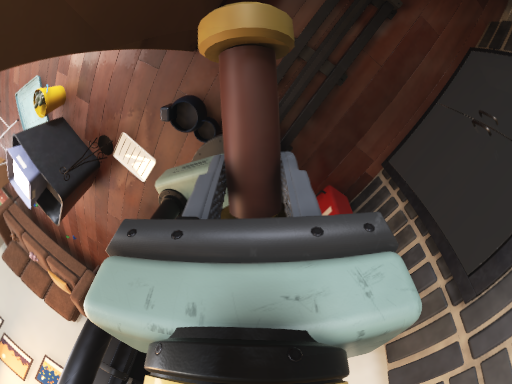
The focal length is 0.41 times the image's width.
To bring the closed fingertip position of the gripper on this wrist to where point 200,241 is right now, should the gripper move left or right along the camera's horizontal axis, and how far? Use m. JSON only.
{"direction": "left", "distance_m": 0.017}

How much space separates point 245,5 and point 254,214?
133 mm

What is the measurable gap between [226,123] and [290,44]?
69 millimetres

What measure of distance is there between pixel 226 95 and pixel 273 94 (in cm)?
3.0

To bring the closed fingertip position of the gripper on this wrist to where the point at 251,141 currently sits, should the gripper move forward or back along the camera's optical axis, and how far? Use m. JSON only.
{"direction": "back", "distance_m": 0.036}

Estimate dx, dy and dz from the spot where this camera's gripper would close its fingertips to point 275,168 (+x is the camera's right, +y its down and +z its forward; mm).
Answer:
(15, 6, -24)

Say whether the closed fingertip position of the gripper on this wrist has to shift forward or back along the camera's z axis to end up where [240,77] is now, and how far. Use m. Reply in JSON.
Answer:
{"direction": "back", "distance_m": 0.047}

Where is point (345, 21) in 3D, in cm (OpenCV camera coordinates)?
(35.4, -67.5, 59.5)

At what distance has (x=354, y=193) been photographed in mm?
1057

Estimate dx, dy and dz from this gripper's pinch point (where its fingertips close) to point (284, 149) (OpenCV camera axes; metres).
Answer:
(0.130, -0.170, 0.773)

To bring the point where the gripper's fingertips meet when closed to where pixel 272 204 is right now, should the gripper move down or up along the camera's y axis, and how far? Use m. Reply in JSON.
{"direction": "down", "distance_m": 0.030}

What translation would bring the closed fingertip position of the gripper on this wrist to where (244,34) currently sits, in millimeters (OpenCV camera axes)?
(-5, -68, -65)

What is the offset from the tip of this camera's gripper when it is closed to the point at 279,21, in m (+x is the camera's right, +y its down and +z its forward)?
(0.016, -0.081, -0.065)

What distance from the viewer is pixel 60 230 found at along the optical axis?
5.908 ft

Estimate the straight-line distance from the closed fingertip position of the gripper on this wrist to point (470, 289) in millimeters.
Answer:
639

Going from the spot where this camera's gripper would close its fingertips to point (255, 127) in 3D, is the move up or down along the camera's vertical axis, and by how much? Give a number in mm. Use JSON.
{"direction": "up", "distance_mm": 18}

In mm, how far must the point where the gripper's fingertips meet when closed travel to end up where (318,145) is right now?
856

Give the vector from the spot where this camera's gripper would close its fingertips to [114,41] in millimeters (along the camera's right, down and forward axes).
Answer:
(-320, -321, 156)

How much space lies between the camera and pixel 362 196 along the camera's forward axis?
100.6 centimetres

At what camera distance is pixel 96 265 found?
80.62 inches
